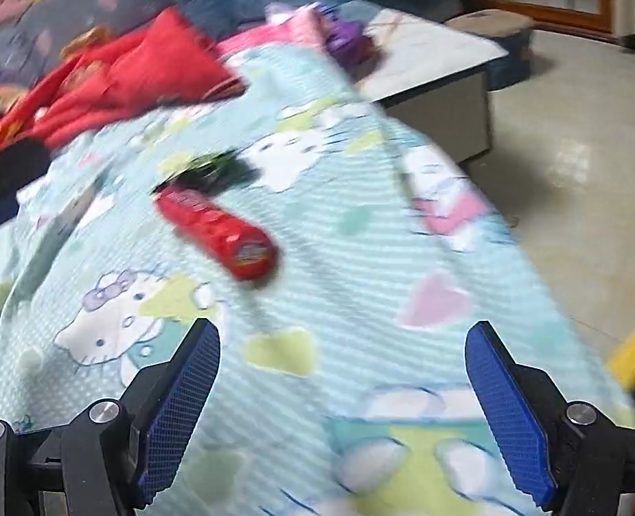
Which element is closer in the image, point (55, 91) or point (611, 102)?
point (55, 91)

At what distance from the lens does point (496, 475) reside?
124 mm

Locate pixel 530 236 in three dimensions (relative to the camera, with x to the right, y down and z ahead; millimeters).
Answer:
(491, -44, 884)

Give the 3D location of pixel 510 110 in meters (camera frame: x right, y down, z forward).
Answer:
(0.644, -0.487, 1.241)

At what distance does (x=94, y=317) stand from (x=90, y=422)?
0.197 m

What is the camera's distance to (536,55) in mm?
1483

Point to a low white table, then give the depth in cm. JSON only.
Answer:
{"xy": [429, 60], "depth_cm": 70.8}

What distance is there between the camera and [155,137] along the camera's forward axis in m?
0.414

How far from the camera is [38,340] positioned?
244 mm

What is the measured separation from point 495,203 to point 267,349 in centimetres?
93.4

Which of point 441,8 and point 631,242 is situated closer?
point 631,242

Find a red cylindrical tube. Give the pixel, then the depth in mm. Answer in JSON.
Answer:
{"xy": [217, 233], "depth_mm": 223}

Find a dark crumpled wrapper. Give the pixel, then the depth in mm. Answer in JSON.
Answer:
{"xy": [208, 169], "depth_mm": 296}

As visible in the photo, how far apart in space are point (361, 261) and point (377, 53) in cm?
69.3

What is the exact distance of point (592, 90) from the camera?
120.5cm

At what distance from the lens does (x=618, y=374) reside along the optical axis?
0.177 metres

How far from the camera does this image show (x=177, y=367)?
9.6cm

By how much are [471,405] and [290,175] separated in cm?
19.7

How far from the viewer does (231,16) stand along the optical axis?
1.930m

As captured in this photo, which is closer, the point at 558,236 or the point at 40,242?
the point at 40,242

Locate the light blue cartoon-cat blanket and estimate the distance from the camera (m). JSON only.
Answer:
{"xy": [346, 251], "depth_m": 0.224}
